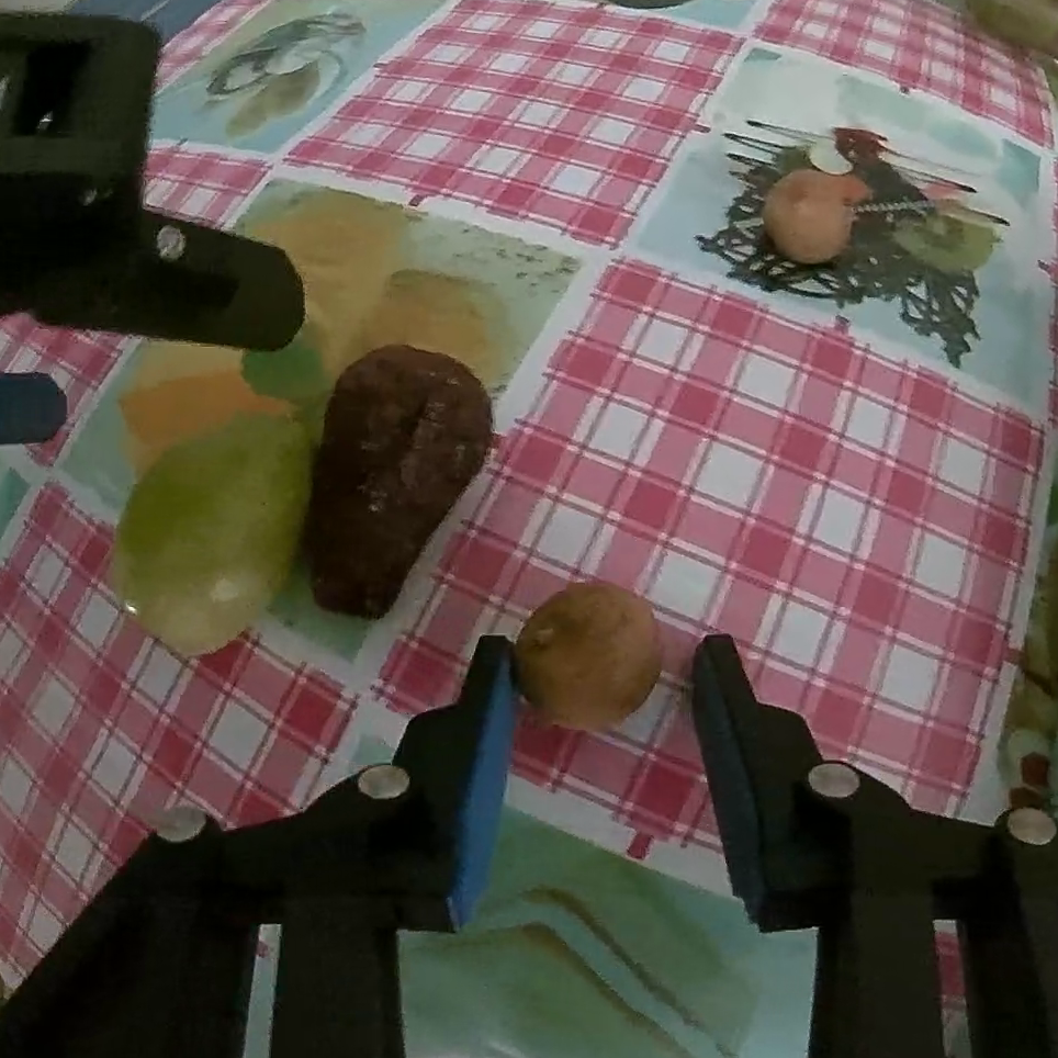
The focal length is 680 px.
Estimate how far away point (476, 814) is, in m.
0.080
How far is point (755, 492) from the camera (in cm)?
14.4
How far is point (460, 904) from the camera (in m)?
0.067
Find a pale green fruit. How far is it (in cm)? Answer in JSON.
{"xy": [207, 533], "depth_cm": 10.8}
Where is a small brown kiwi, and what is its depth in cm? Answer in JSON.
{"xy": [586, 652], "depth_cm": 11.3}
